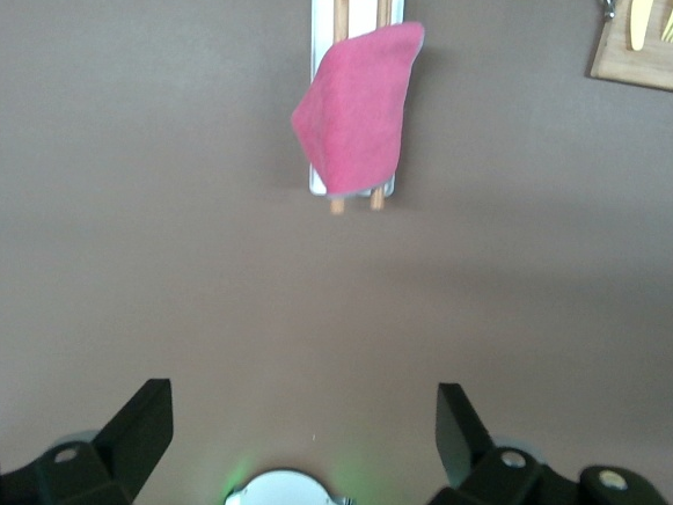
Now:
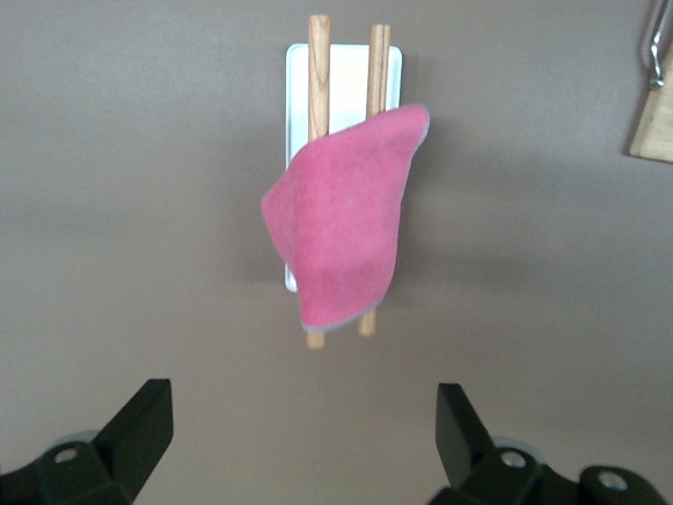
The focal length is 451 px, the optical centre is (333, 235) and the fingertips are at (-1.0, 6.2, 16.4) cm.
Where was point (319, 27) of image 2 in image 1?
out of view
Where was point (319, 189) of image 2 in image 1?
[341, 79]
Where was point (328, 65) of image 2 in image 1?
out of view
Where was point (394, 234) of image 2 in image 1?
[398, 127]
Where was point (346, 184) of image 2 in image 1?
[362, 78]
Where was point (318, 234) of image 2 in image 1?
[341, 115]
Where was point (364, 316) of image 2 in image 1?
[375, 192]
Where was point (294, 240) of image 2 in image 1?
[322, 123]
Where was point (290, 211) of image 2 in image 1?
[318, 103]
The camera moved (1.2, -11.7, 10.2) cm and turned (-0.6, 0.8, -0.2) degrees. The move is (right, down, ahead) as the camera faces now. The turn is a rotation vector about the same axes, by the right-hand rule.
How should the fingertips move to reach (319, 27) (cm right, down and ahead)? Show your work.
Same point in image 1: out of view, so can't triangulate
Depth ≈ 29.4 cm
Right of the camera ≈ -1.0 cm
Down from the camera ≈ -13.7 cm
From the fingertips = (right, down, depth) − fingertips = (-1.0, -13.7, 29.4) − (-1.0, 6.2, 16.4) = (0.0, -19.9, 13.0) cm
Between the fingers? no
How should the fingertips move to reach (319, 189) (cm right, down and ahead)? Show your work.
Same point in image 1: (341, 79)
Lens distortion: small
Corrected for the turn = (341, 79) rotated by (0.6, -0.8, 0.2) degrees = (335, 74)
Parallax in y = 74 − 189 = -115 px
Pixels from centre = 74 − 235 = -161 px
Depth = (focal length × move down − pixels from centre × move ahead) ÷ parallax = (451 × (-11.7) − (-161) × 10.2) ÷ (-115) = (-5276.7 − (-1642.2)) ÷ (-115) = -3634.5 ÷ (-115) = 31.6 cm
Right of the camera = (x − centre x) × depth ÷ focal length = (319 − 333) × 31.6 ÷ 451 = -1.0 cm
Down from the camera = (y − centre y) × depth ÷ focal length = (189 − 235) × 31.6 ÷ 451 = -3.2 cm
From the fingertips = (right, down, depth) − fingertips = (-1.0, -3.2, 31.6) − (-1.0, 6.2, 16.4) = (0.0, -9.4, 15.2) cm
Between the fingers? no
